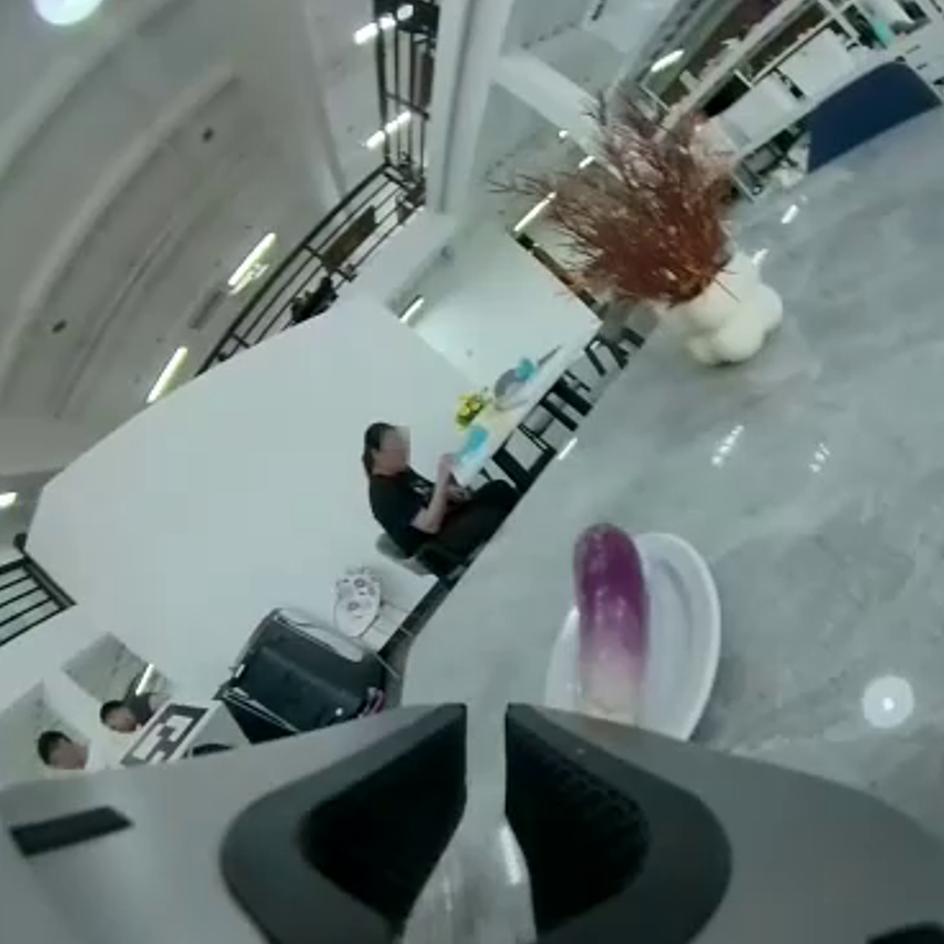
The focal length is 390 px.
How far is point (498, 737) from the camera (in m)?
0.28
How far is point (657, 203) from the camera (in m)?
0.25
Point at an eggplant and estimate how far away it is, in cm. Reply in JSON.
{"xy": [606, 609], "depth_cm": 22.2}
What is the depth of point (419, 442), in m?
3.04
